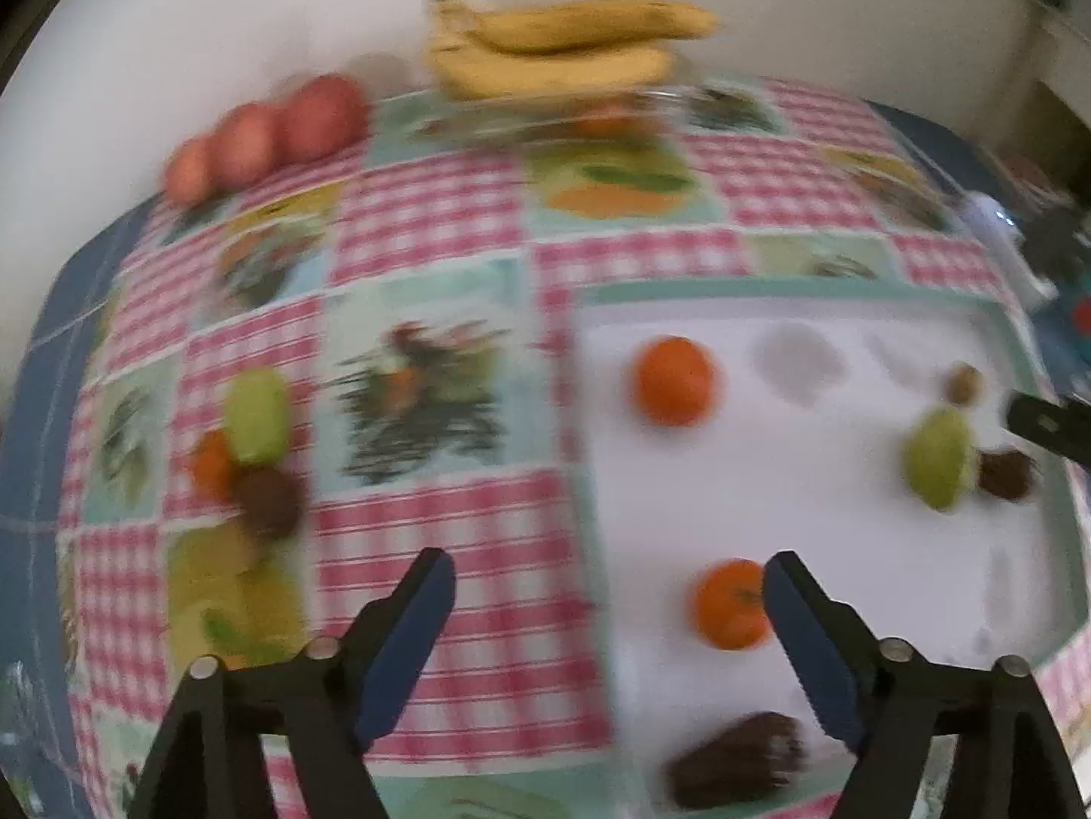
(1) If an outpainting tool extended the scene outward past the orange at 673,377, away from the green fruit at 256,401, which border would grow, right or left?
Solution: Right
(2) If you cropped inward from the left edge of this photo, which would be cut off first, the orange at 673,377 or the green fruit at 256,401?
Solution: The green fruit
